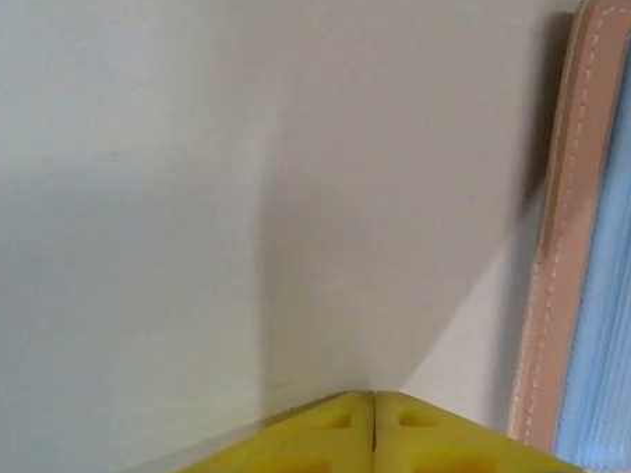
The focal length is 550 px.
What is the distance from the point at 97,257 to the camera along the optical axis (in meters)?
0.066

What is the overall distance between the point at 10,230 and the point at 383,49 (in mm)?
51

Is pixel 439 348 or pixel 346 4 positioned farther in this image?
pixel 439 348

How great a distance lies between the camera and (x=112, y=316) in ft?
0.226

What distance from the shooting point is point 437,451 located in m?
0.071

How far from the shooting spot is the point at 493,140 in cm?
9.0

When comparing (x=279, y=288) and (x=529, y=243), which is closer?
(x=279, y=288)

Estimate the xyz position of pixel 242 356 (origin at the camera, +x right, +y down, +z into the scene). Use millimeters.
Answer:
(-10, 17, 79)

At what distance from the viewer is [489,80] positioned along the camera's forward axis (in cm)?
8.6

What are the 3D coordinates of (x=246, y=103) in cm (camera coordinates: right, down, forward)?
(-0.8, -1.6, 6.8)

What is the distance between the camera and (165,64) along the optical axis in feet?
0.205

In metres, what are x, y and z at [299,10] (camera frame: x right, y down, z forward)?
(-0.002, -0.028, 0.068)

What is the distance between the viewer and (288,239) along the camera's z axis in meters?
0.077

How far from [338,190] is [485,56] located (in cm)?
3.3

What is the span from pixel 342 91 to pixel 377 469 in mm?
49

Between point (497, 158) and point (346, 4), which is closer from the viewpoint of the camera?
point (346, 4)

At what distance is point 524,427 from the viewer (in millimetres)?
101

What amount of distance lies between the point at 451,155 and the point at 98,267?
54 mm

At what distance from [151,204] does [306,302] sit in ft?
0.089

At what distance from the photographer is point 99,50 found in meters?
0.059
